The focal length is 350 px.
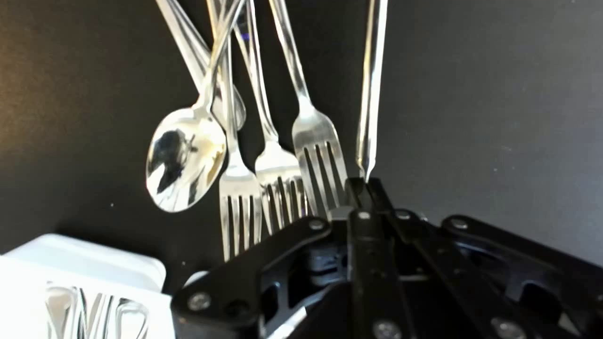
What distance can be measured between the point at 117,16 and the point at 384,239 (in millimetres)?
163

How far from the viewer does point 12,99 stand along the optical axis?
184 mm

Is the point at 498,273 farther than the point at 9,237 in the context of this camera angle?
No

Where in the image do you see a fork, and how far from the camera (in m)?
(316, 127), 0.192 m

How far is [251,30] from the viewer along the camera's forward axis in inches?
6.75

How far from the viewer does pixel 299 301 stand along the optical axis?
11.6cm

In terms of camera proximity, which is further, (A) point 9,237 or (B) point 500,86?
(A) point 9,237

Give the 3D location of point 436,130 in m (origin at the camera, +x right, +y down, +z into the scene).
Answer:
(0.075, -0.023, 0.194)

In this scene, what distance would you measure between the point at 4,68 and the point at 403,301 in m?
0.218

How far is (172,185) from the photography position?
19.7 cm

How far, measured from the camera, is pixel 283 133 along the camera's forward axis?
0.193 meters

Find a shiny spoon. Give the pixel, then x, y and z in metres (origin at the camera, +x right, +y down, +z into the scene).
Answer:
[185,157], at (-0.065, -0.007, 0.191)

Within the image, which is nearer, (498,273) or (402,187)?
(498,273)

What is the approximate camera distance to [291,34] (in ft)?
0.567

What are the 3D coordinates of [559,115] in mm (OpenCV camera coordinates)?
(141, -31, 191)

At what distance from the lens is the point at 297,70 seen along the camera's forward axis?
17.9cm

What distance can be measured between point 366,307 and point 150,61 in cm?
16.2

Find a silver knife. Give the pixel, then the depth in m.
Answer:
[373, 80], 0.182 m

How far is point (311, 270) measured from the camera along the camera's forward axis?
0.122 meters

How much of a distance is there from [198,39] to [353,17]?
0.078 metres
